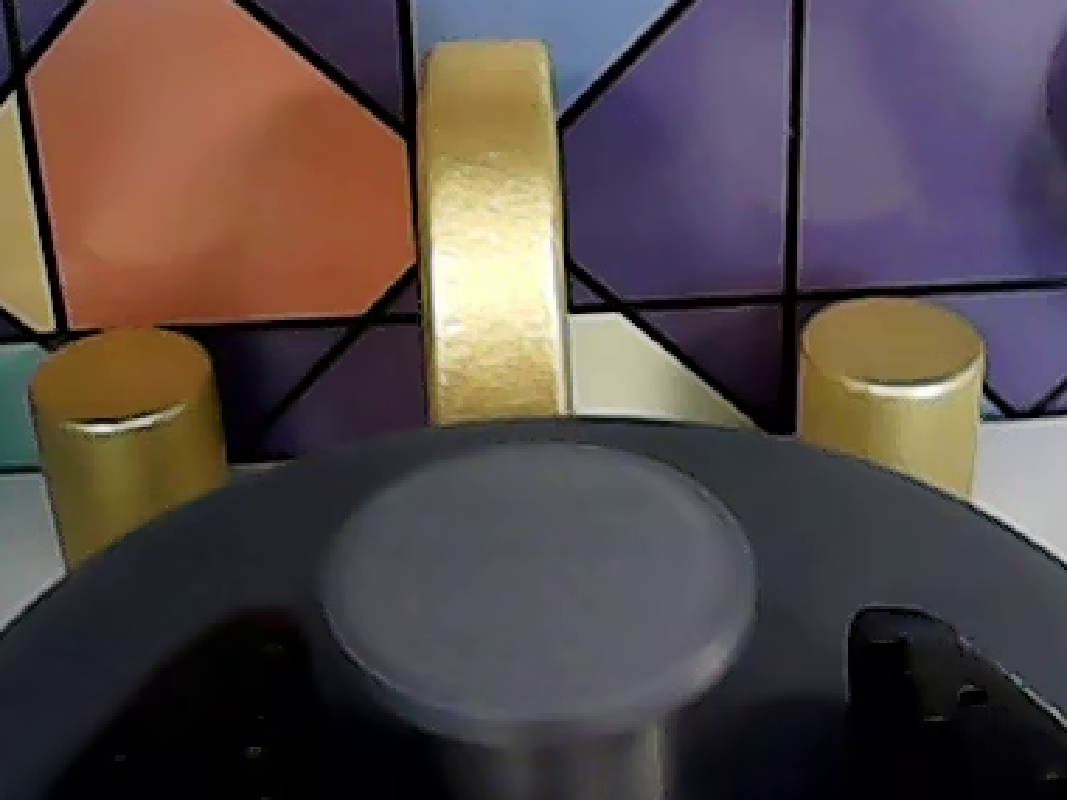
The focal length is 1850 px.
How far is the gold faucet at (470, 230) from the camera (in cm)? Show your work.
Physical size ~ 1.6 cm
Opposite edges: (420, 232), (564, 227)
Apparent size = sqrt((564 - 420)**2 + (232 - 227)**2) = 144 px
Depth = focal length * physical size / apparent size = 1850 * 1.6 / 144 = 20.6 cm
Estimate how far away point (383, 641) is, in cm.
10.4
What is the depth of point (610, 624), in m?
0.105
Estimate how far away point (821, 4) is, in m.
0.269
